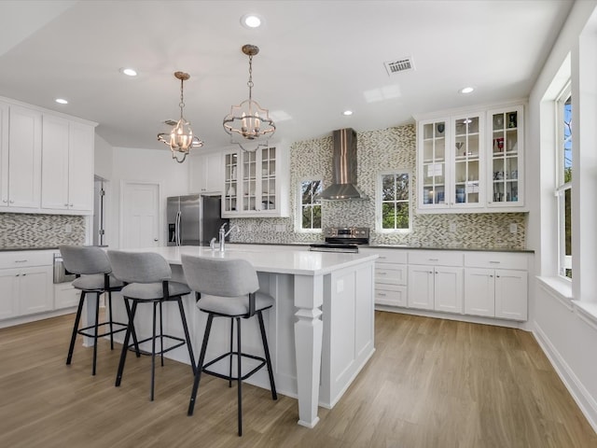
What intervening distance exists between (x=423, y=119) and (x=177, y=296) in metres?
3.71

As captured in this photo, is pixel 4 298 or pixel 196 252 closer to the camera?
pixel 196 252

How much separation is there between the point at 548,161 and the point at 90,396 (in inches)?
171

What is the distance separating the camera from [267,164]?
18.1 ft

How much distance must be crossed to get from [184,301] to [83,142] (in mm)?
3305

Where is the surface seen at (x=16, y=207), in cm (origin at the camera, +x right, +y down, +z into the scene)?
(-340, -20, 378)

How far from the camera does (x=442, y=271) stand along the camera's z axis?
390cm

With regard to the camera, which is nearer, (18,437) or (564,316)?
(18,437)

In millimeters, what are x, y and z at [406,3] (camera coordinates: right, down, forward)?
(720, -1475, 2102)

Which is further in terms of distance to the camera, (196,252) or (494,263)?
(494,263)

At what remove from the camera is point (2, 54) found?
273 cm

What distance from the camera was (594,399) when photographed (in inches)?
71.6

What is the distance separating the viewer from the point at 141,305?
2.82m

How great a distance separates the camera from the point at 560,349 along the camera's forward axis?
2469mm

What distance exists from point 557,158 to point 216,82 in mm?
3466

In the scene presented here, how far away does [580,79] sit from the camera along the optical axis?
2.06m

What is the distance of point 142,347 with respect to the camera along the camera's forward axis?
9.22 ft

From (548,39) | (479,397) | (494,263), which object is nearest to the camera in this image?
(479,397)

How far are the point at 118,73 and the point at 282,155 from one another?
275cm

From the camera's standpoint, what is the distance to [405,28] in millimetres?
2365

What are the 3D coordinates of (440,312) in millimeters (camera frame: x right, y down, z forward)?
(1791, 1110, 3957)

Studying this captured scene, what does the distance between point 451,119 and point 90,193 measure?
5.06 meters

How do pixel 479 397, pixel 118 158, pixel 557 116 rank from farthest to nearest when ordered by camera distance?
pixel 118 158, pixel 557 116, pixel 479 397
